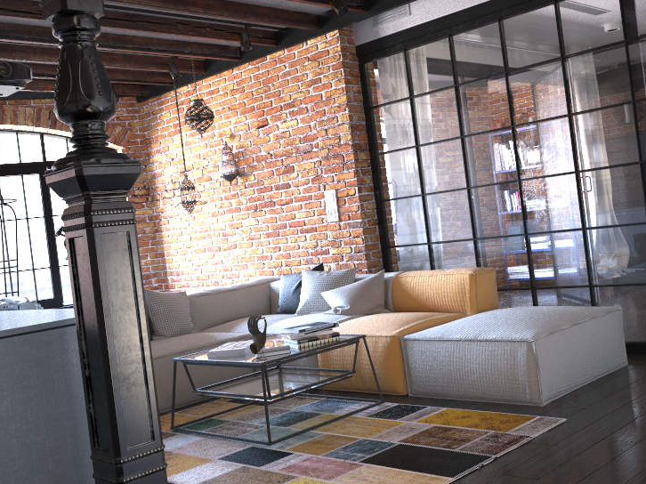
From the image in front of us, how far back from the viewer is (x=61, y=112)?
7.05ft

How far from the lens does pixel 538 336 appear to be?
399cm

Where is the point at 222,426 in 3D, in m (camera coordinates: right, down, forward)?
(-0.55, 1.01, 4.37)

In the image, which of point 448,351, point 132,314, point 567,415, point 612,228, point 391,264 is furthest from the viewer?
point 391,264

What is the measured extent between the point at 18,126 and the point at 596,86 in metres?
5.52

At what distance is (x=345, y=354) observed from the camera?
4.83 m

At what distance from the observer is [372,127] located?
6300mm

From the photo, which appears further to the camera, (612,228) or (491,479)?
(612,228)

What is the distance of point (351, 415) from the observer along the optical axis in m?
4.20

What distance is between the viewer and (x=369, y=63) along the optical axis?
20.5ft

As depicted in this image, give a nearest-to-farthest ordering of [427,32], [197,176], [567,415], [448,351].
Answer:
[567,415] < [448,351] < [427,32] < [197,176]

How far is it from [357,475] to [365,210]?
3274 mm

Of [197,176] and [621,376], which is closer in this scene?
[621,376]

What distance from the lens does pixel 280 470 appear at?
3.42 m

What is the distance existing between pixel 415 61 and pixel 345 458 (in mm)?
3435

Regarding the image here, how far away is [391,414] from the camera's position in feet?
13.6

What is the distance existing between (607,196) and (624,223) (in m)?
0.20

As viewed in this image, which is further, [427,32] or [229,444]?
[427,32]

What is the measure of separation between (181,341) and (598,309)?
2665mm

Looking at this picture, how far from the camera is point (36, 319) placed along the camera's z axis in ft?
8.32

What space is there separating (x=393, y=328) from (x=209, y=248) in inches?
132

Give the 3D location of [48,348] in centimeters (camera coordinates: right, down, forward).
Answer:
(-81, 31, 235)

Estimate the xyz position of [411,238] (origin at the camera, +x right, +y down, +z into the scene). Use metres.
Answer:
(0.69, -0.02, 6.13)
